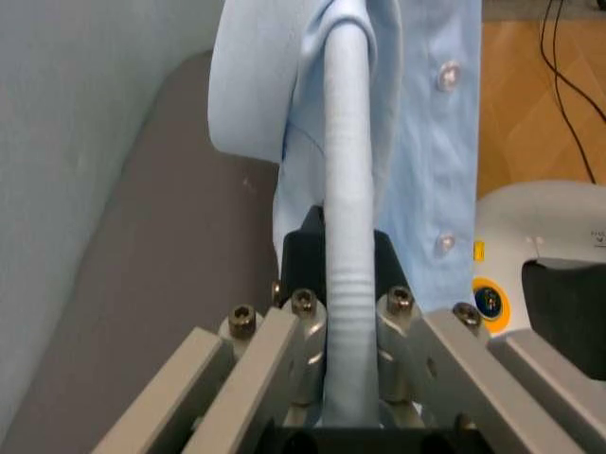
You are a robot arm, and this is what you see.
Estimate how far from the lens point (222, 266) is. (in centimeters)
approximately 47.0 centimeters

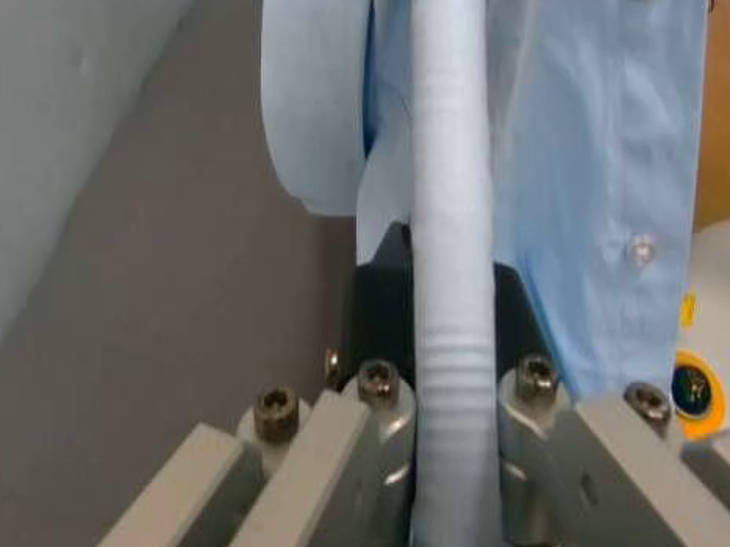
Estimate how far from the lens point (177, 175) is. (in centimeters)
approximately 57.0 centimeters

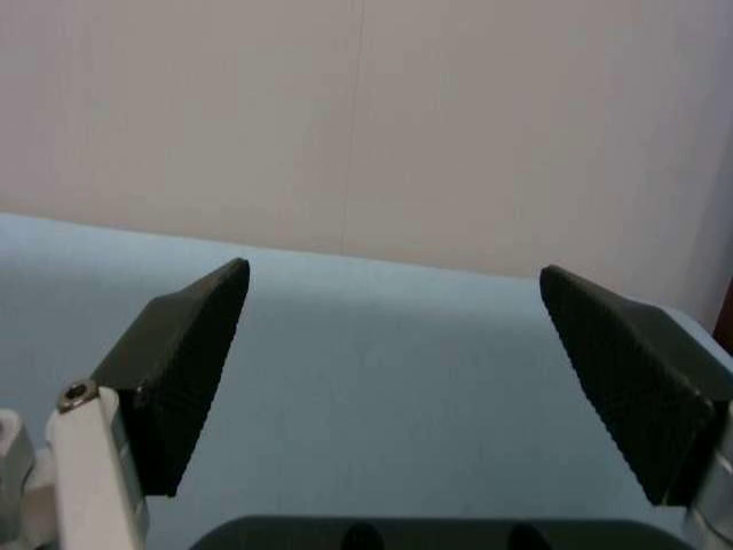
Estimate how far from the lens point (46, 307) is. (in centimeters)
approximately 49.1 centimeters

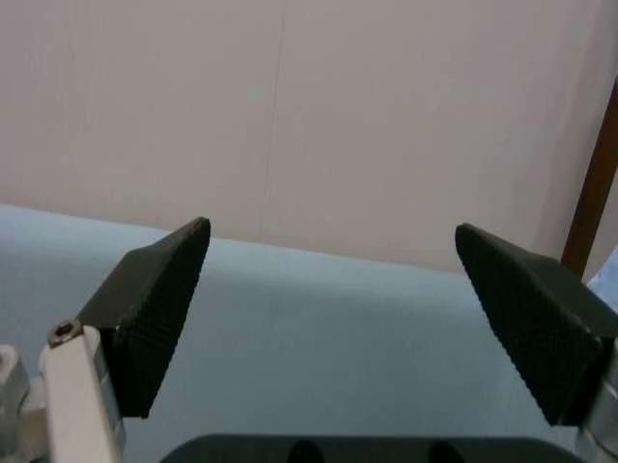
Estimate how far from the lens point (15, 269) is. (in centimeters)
approximately 49.8 centimeters

